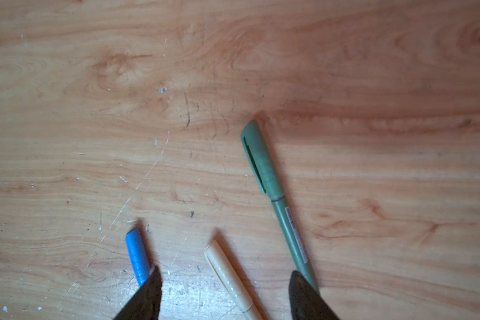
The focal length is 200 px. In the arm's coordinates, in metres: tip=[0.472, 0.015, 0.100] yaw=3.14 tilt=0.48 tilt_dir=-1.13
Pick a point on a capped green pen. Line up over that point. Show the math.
Capped green pen: at (274, 198)
Where the gripper would land: (243, 225)
Error right in the picture ≈ 0.025 m
Error up in the picture ≈ 0.025 m
Picture right, in the arm's axes = (cos(yaw), sin(yaw)) = (cos(3.14), sin(3.14)) = (-1.000, 0.002)
Picture up, in the arm's axes = (-sin(yaw), cos(yaw)) = (-0.002, -1.000)
Move = error right × picture right + error up × picture up = 0.025 × (-1.000, 0.002) + 0.025 × (-0.002, -1.000) = (-0.025, -0.025) m
New position = tip + move = (0.472, 0.015) + (-0.025, -0.025) = (0.447, -0.010) m
Distance to move = √((-0.025)² + (-0.025)²) = 0.035 m
Lined up to begin with (within 0.02 m)? 0.035 ≥ 0.02, so no
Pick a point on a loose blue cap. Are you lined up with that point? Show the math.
Loose blue cap: at (136, 257)
Where the gripper would land: (243, 225)
Error right in the picture ≈ -0.095 m
Error up in the picture ≈ -0.029 m
Picture right, in the arm's axes = (cos(yaw), sin(yaw)) = (cos(3.14), sin(3.14)) = (-1.000, 0.002)
Picture up, in the arm's axes = (-sin(yaw), cos(yaw)) = (-0.002, -1.000)
Move = error right × picture right + error up × picture up = -0.095 × (-1.000, 0.002) + (-0.029) × (-0.002, -1.000) = (0.095, 0.029) m
New position = tip + move = (0.472, 0.015) + (0.095, 0.029) = (0.567, 0.044) m
Distance to move = √(0.095² + 0.029²) = 0.099 m
Lined up (within 0.02 m)? 0.099 ≥ 0.02, so no
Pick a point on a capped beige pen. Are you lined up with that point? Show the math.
Capped beige pen: at (236, 292)
Where the gripper would land: (243, 225)
Error right in the picture ≈ -0.005 m
Error up in the picture ≈ -0.049 m
Picture right, in the arm's axes = (cos(yaw), sin(yaw)) = (cos(3.14), sin(3.14)) = (-1.000, 0.002)
Picture up, in the arm's axes = (-sin(yaw), cos(yaw)) = (-0.002, -1.000)
Move = error right × picture right + error up × picture up = -0.005 × (-1.000, 0.002) + (-0.049) × (-0.002, -1.000) = (0.005, 0.049) m
New position = tip + move = (0.472, 0.015) + (0.005, 0.049) = (0.477, 0.064) m
Distance to move = √(0.005² + 0.049²) = 0.049 m
Lined up (within 0.02 m)? 0.049 ≥ 0.02, so no
